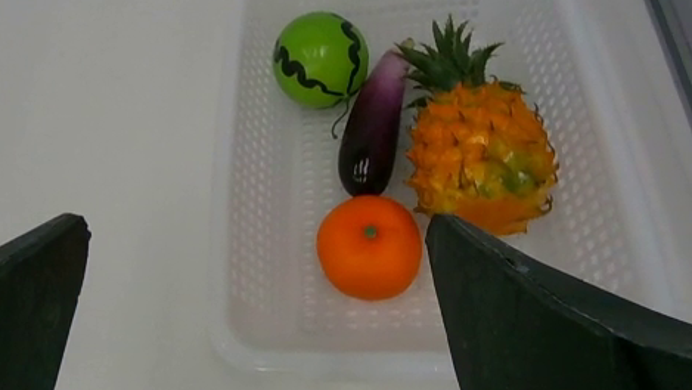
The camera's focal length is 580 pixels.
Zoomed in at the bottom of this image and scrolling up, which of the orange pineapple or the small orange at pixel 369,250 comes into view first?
The small orange.

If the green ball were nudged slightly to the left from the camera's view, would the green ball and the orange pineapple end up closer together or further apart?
Further apart.

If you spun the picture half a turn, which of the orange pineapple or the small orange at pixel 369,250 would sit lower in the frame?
The orange pineapple.

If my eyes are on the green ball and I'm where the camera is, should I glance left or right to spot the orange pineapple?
Right.

